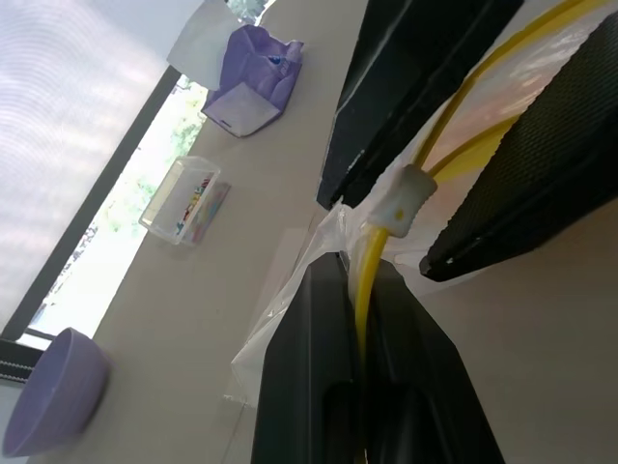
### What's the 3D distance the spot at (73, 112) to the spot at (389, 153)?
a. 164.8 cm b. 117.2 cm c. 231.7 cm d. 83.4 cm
d

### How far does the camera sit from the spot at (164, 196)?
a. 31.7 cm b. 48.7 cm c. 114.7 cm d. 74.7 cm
b

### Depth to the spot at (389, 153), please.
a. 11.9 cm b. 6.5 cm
b

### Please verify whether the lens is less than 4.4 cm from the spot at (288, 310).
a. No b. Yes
a

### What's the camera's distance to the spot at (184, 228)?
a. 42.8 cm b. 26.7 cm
a

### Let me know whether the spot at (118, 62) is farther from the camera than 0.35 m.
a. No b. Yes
b

